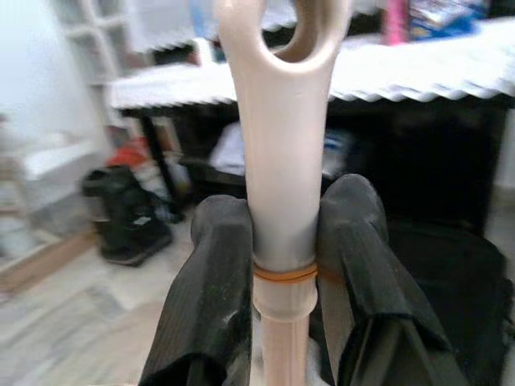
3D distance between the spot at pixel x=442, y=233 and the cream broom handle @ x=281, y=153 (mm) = 1002
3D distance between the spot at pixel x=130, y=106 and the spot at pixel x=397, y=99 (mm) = 1001
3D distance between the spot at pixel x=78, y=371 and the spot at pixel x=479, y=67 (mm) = 1344
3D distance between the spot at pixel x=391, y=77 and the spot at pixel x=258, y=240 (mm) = 804
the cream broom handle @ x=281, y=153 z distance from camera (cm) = 7.9
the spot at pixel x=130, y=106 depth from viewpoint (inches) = 51.7
